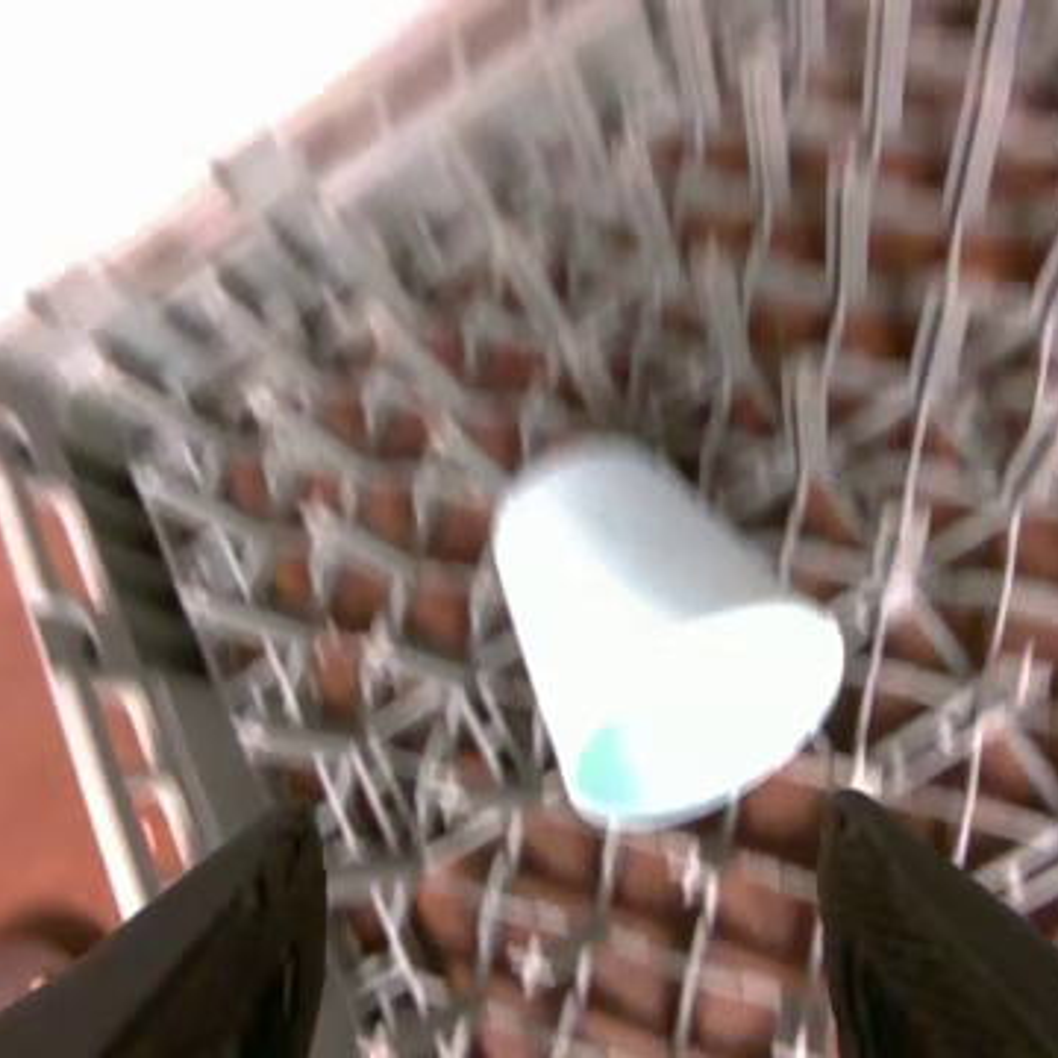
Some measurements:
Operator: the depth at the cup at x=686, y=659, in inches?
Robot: It's about 8.9 inches away.
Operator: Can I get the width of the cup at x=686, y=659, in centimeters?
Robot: 7.0 centimeters or so.
